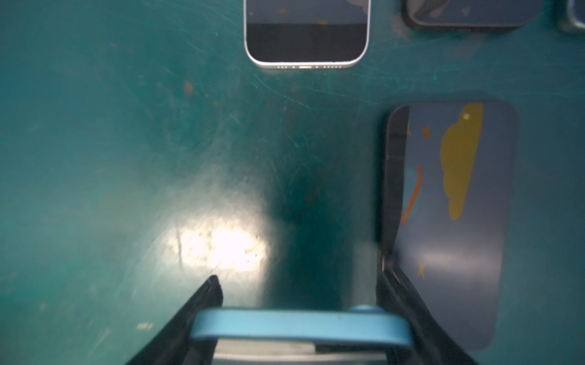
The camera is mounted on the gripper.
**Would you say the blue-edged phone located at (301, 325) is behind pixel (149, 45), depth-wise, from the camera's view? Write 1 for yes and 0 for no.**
0

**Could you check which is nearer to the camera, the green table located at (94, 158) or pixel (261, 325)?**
Pixel (261, 325).

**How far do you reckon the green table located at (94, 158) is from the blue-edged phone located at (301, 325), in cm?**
16.7 cm.

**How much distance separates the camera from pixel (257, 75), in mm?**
129 mm.

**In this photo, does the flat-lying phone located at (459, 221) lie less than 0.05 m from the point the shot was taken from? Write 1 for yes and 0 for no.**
0

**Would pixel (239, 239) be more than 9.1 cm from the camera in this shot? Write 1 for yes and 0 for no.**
1

